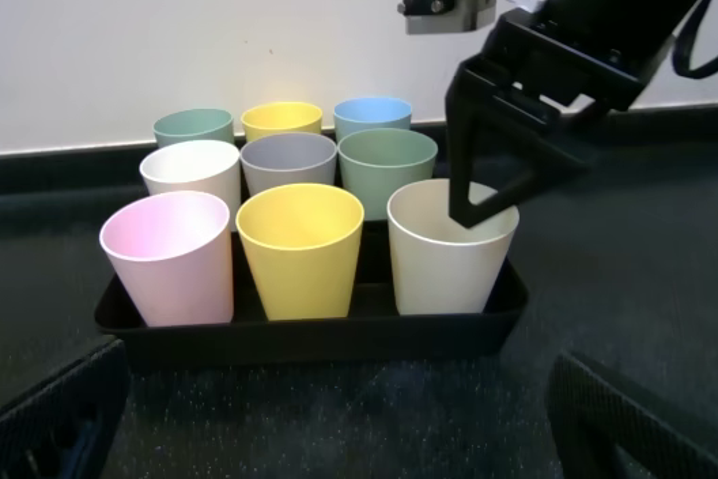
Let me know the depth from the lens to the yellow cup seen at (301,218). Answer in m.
Its depth is about 0.294 m.
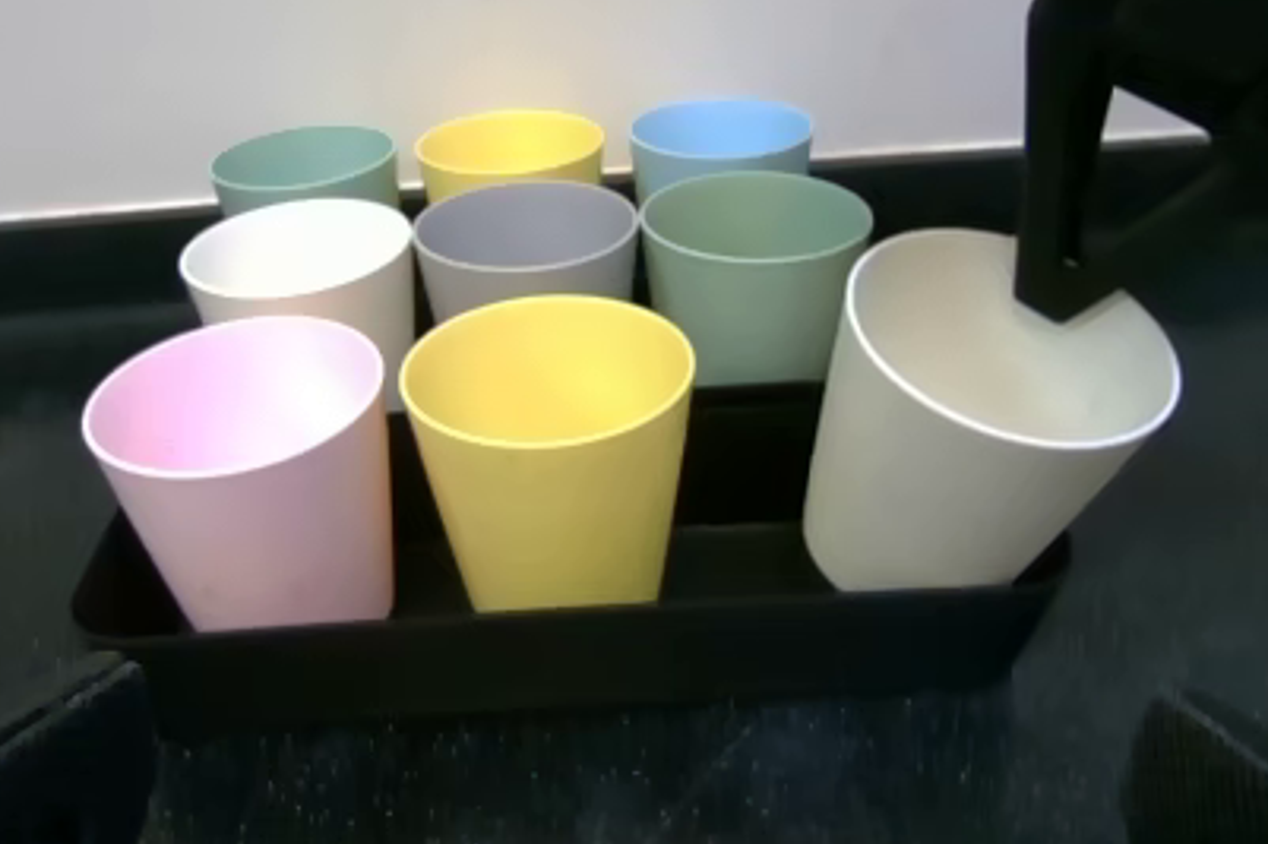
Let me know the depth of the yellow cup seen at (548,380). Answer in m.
Its depth is about 0.294 m.
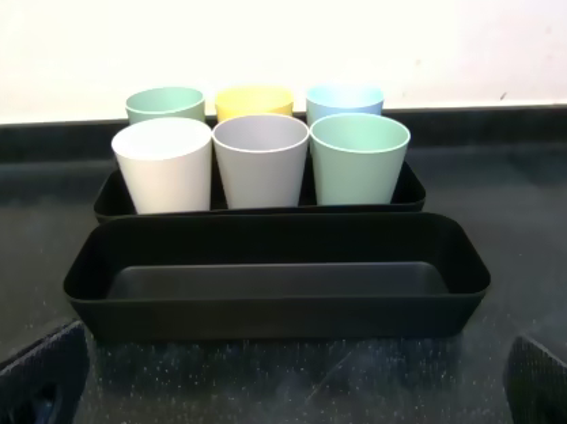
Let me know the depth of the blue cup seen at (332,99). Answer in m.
Its depth is about 0.422 m.
